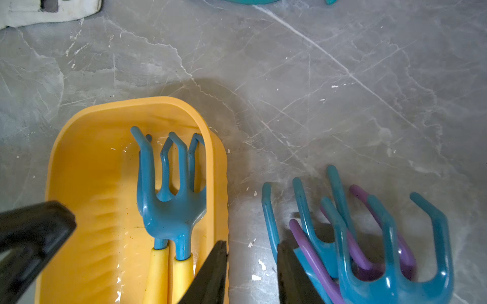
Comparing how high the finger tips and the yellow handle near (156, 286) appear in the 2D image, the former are higher.
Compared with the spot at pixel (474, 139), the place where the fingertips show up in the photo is lower.
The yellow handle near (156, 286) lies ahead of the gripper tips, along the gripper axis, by 1.3 in.
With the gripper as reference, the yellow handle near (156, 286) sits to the left.
